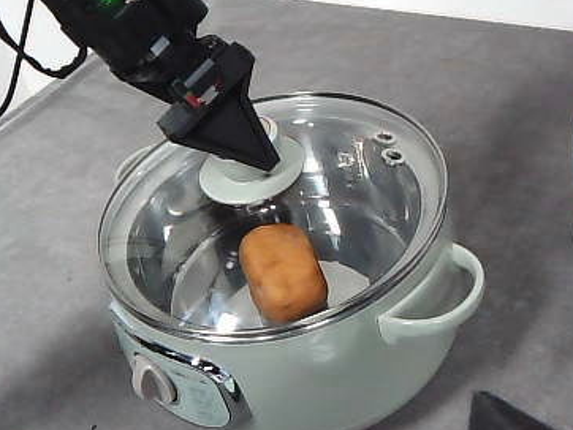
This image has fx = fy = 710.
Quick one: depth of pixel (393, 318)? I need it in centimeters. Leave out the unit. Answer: 41.6
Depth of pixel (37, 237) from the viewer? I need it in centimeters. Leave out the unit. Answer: 73.3
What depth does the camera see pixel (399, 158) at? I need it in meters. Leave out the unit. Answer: 0.503
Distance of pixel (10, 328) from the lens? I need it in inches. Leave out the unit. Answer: 25.2
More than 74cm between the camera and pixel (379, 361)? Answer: No
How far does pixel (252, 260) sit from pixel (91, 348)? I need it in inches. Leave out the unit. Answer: 7.5
